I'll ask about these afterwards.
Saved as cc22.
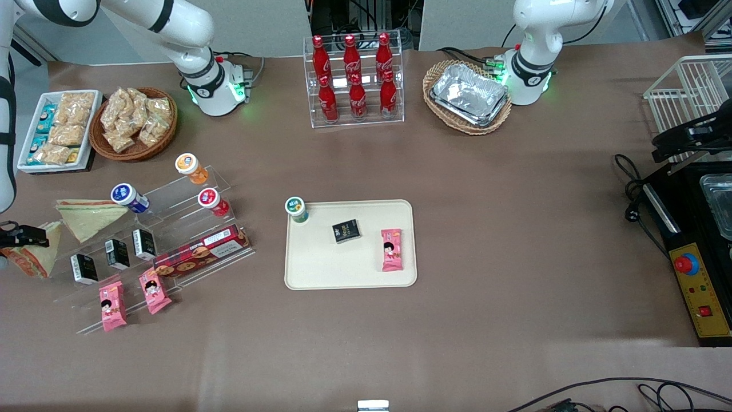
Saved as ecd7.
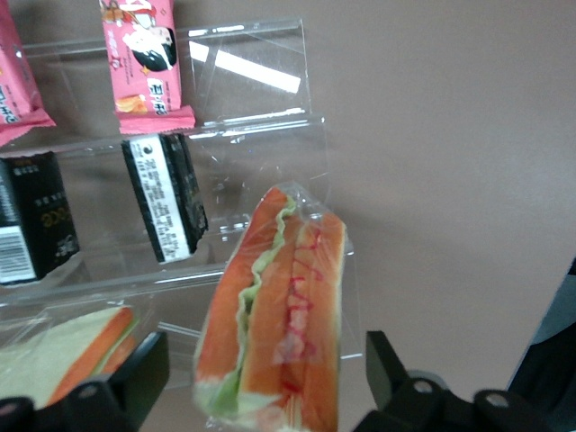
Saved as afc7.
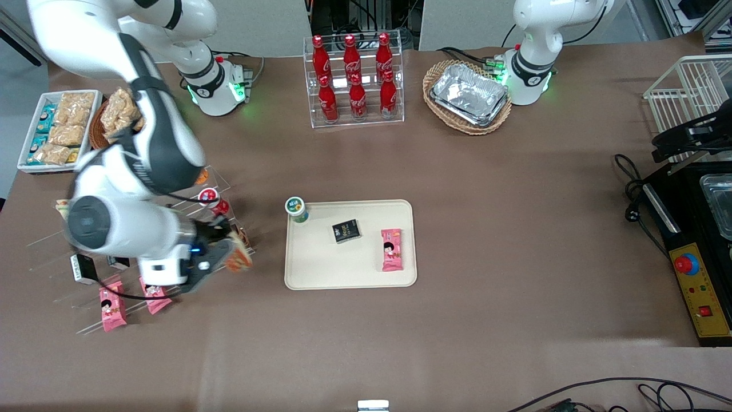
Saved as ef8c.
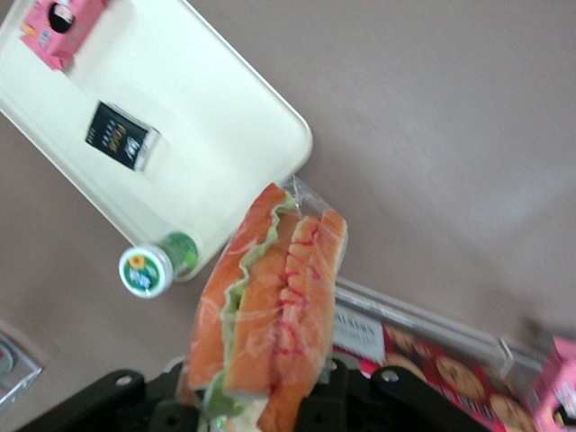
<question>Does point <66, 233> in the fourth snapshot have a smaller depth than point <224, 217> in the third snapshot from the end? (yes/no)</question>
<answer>No.</answer>
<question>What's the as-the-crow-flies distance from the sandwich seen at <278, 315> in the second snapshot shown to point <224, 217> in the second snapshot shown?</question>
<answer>Approx. 23.5 cm.</answer>
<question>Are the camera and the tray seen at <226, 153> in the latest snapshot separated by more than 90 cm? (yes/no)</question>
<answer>No.</answer>
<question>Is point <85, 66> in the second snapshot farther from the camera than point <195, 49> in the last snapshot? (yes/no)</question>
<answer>No.</answer>
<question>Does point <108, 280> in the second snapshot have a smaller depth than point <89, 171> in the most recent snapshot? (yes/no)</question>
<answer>Yes.</answer>
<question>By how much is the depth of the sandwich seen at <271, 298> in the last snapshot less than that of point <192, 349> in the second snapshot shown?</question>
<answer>26.6 cm.</answer>
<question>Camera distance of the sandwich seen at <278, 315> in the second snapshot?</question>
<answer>Approx. 12.5 cm.</answer>
